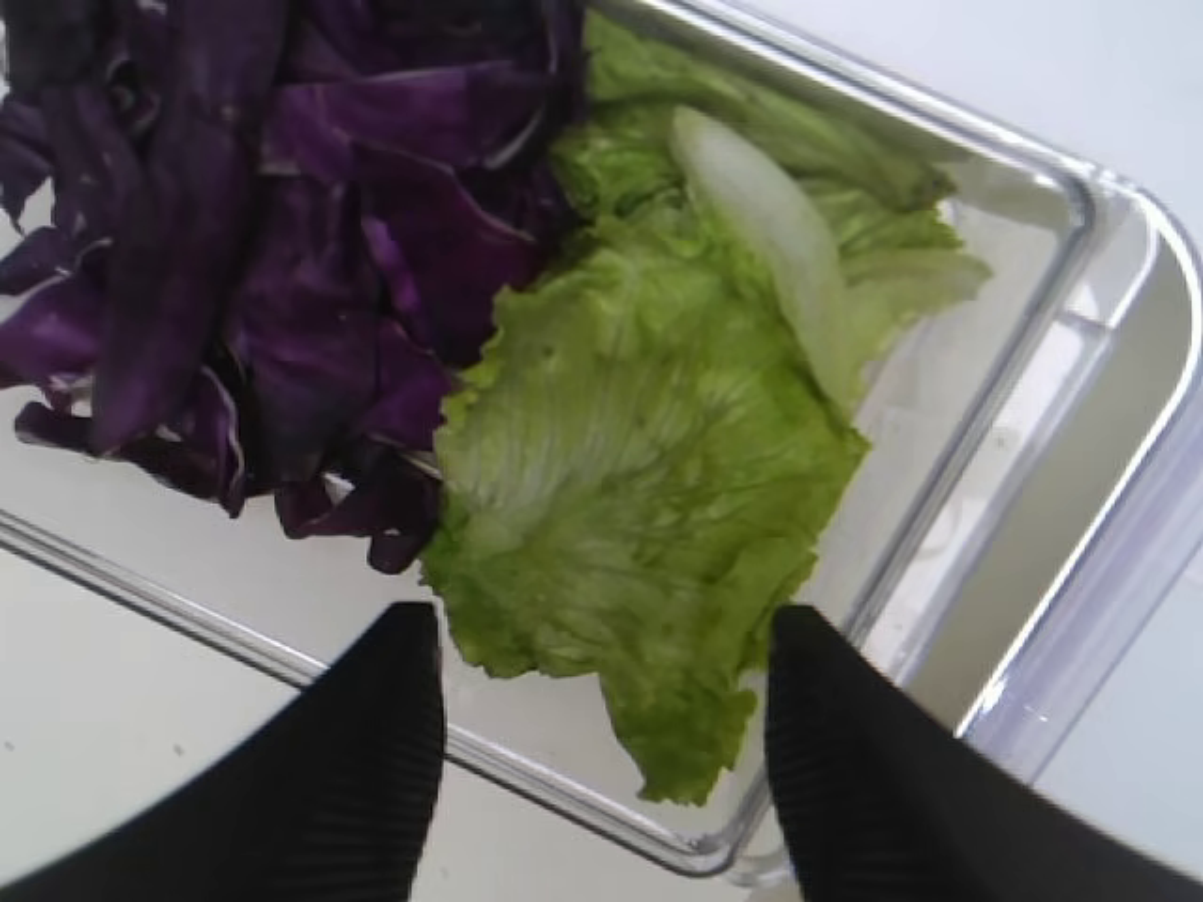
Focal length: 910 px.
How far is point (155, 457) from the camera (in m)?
0.201
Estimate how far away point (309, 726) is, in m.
0.086
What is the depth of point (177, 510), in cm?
22.0
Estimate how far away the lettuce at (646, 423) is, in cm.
17.2
